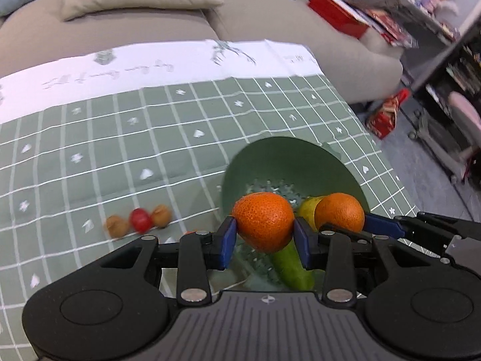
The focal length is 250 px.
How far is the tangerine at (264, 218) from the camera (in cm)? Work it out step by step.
Actual size ≈ 3.8 cm
Edge pixels: (255, 193), (276, 251)
Apparent size = √((276 − 255)² + (251 − 193)²) = 62 px
Depth = focal length × actual size ÷ apparent size = 250 × 3.8 ÷ 62 = 15.3 cm
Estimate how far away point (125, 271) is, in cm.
6.4
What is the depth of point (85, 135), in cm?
29.0
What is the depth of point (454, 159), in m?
1.393
